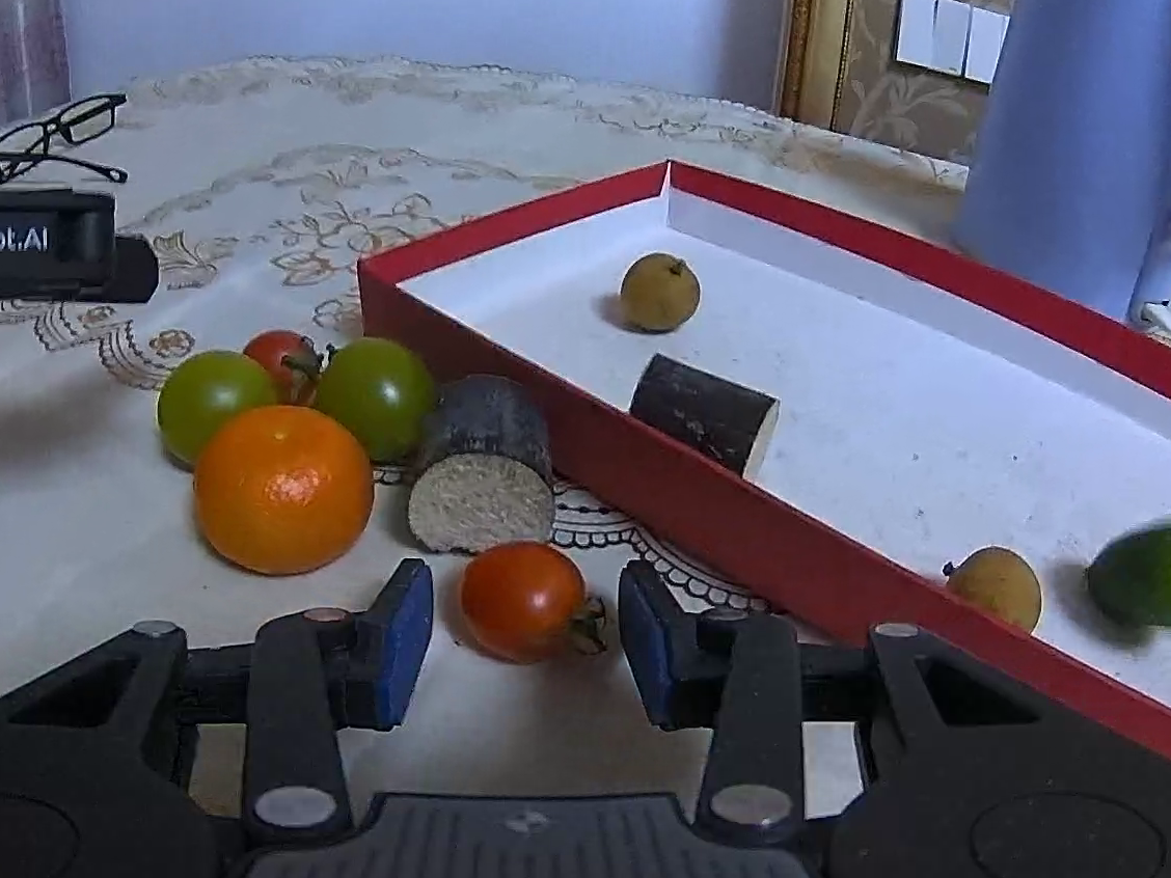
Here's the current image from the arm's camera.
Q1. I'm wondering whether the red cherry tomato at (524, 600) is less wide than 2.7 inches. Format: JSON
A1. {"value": true}

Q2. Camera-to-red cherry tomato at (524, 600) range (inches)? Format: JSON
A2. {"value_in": 6.1}

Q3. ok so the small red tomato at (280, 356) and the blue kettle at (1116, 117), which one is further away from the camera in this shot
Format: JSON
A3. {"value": "blue kettle"}

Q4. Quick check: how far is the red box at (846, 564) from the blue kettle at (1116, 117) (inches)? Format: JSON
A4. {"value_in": 12.3}

